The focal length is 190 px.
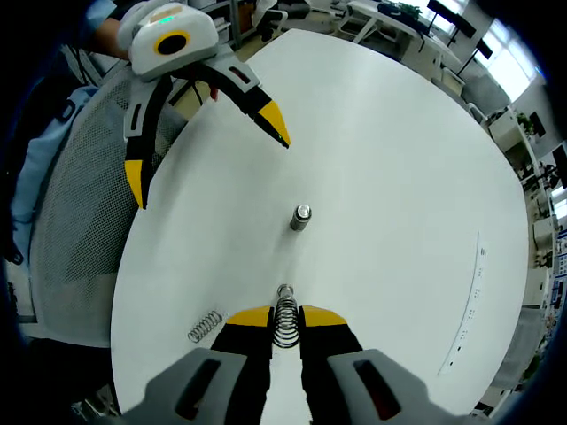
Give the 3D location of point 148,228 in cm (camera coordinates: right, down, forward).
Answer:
(-19.3, 1.5, 20.6)

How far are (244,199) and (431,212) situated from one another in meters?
0.276

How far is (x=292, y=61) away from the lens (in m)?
0.289

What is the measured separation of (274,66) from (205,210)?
312mm

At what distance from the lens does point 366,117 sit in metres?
0.258

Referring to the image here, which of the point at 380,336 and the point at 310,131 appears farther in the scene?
the point at 310,131

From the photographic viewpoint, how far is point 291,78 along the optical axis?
274 mm

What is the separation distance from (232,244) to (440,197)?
0.330 meters

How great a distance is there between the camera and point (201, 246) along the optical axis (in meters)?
0.205

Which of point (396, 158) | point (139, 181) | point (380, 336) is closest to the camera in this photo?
point (139, 181)

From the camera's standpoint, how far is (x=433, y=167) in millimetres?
245

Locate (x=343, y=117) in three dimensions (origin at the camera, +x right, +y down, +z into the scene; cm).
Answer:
(8.9, -16.1, 25.5)

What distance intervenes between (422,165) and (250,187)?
0.279 metres

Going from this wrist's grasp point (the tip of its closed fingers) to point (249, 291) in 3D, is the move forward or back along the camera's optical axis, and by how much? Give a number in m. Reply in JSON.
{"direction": "forward", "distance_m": 0.071}

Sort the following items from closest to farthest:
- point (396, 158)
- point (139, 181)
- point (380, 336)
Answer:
point (139, 181) → point (380, 336) → point (396, 158)

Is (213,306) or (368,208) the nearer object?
(213,306)

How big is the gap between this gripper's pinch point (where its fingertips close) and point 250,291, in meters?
0.087

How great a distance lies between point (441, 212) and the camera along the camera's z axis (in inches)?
8.94

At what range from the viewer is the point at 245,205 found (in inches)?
8.56

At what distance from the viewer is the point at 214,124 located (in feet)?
0.800

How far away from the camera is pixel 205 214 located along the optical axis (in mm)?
213

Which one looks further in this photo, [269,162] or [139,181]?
[269,162]

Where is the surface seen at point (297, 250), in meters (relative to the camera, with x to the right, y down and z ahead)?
(0.012, 0.036, 0.209)

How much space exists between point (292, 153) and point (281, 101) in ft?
0.351

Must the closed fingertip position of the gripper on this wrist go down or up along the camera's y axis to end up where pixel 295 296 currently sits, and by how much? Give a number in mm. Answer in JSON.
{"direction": "down", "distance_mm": 26}

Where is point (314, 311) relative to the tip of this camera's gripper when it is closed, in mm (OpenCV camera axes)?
(12, -9, -30)

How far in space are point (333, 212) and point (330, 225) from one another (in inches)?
0.63
